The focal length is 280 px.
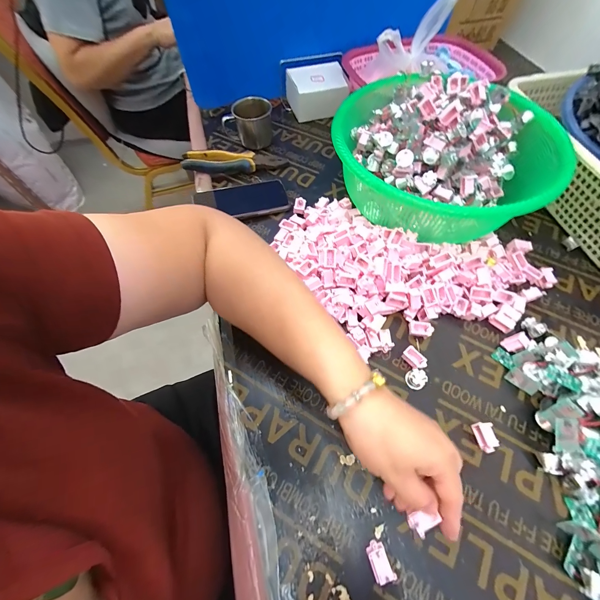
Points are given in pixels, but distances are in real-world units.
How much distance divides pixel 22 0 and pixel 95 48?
241mm

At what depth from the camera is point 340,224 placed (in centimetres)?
43.0

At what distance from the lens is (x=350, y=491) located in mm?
299

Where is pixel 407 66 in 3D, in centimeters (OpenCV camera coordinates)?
(21.6, -47.1, 55.5)

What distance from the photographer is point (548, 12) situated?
0.69m

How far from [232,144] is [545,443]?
0.70m

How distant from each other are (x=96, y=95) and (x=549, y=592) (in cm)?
132.3

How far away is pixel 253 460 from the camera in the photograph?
31.3 centimetres

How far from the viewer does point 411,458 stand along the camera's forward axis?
0.21 metres

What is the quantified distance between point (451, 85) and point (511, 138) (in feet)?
0.42

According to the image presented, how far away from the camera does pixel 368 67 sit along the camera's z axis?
24.69 inches

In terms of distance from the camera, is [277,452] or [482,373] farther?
[482,373]

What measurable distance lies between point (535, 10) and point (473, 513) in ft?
3.67

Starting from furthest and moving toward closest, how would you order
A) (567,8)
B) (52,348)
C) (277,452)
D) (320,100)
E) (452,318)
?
1. (567,8)
2. (320,100)
3. (452,318)
4. (277,452)
5. (52,348)

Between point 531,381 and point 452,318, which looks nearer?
point 531,381

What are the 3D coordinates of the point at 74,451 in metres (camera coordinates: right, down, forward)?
(-0.161, 0.108, 0.196)

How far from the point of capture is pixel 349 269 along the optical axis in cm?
38.7

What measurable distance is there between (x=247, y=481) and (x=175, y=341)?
919mm

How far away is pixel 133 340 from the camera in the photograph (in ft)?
3.42

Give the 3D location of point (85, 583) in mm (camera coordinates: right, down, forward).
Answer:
(-140, 185, 180)

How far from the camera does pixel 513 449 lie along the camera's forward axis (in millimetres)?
318

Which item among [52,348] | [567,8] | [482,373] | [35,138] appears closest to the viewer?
[52,348]
